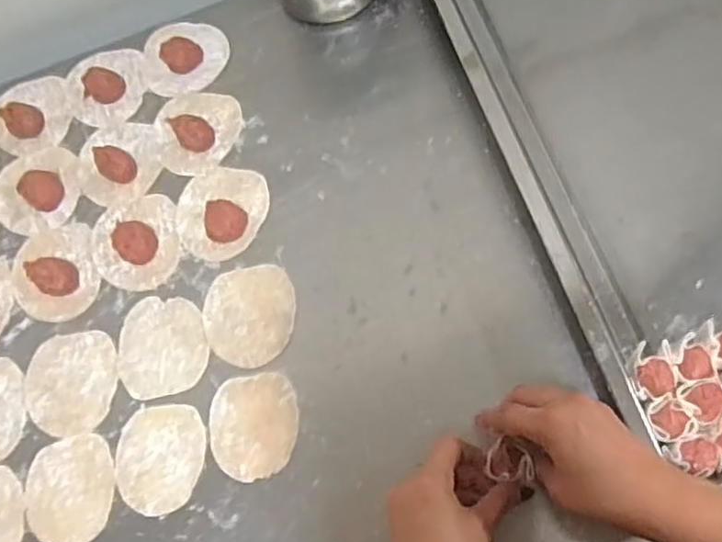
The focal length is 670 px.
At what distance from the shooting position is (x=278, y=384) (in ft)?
1.730

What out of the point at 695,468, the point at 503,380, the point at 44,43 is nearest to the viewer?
the point at 695,468

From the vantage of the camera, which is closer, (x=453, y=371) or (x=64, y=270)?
(x=453, y=371)

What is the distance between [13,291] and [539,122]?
0.474 metres

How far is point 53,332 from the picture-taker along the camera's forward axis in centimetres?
58.2

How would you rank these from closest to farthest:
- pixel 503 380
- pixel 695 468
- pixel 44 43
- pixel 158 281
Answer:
pixel 695 468 < pixel 503 380 < pixel 158 281 < pixel 44 43

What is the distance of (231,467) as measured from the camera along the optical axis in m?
0.514

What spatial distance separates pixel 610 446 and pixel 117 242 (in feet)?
1.373

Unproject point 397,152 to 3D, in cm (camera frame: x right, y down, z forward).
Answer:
(3.5, -10.3, 58.2)

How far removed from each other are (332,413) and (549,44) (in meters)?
0.389

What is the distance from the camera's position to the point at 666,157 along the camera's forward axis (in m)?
0.536

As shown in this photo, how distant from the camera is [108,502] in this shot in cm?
52.4

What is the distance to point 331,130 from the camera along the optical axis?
60.2 centimetres

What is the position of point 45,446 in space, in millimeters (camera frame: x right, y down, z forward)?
(-242, 138, 546)

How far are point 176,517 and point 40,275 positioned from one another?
23.3 centimetres

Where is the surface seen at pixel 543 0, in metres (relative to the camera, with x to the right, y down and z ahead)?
(0.179, -0.262, 0.634)

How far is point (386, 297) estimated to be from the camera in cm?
54.0

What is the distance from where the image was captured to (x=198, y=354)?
0.551 m

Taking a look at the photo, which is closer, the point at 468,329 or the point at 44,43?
the point at 468,329

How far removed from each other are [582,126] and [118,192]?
0.411 m

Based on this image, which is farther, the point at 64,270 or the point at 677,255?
the point at 64,270

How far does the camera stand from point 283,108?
0.616 metres

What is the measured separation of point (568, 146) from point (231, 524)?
0.405 m
